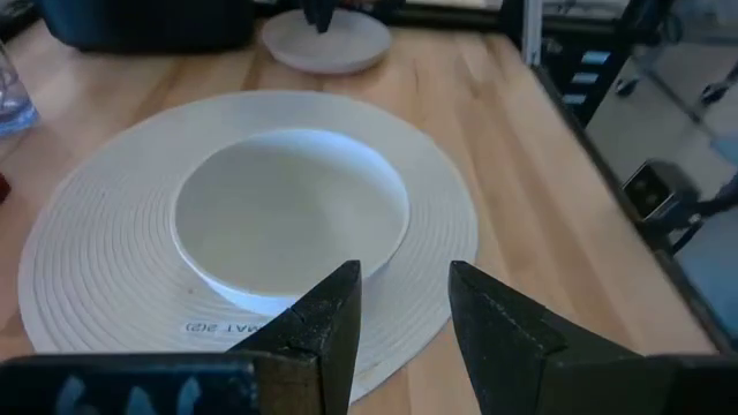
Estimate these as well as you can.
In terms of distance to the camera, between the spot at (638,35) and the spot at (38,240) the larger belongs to the spot at (638,35).
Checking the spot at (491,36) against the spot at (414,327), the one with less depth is the spot at (414,327).
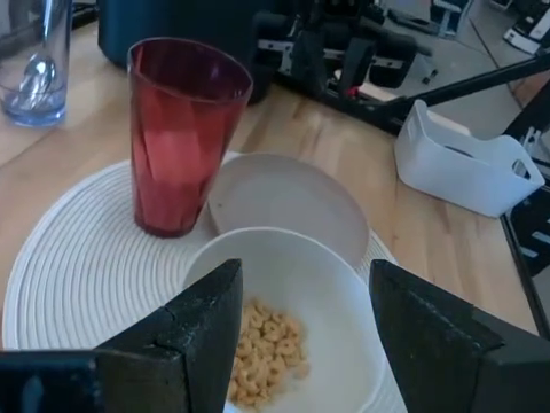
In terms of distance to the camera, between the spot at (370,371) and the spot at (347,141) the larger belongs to the spot at (347,141).
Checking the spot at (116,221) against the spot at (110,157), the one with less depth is the spot at (116,221).
